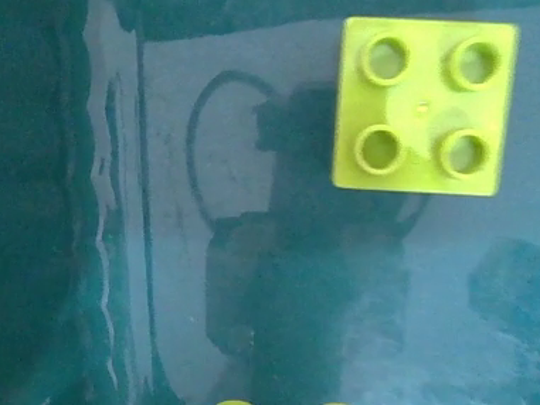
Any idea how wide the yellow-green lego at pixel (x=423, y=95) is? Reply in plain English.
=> Somewhere near 3.1 cm.
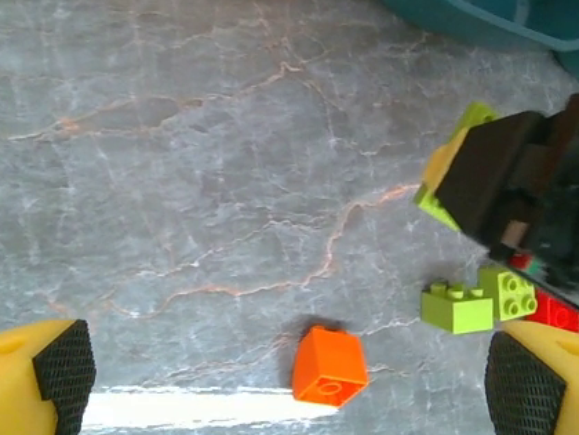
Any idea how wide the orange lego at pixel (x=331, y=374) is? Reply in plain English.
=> Somewhere near 4.0 cm.
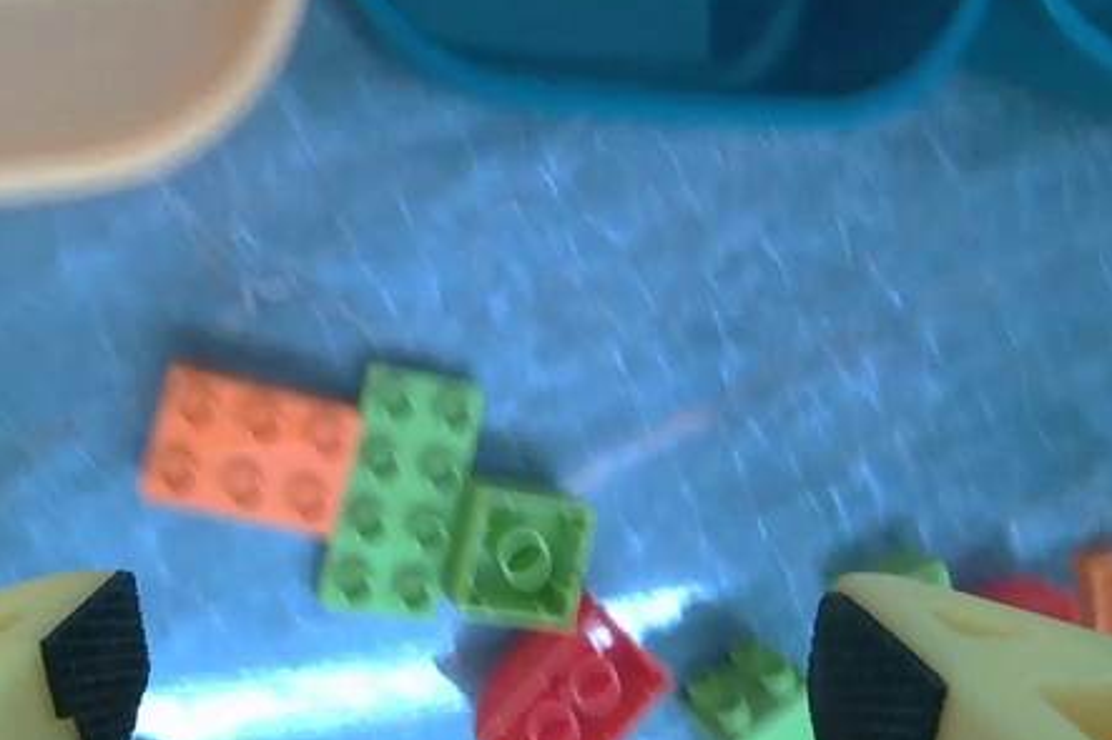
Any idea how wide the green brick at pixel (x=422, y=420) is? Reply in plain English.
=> Somewhere near 2.9 cm.
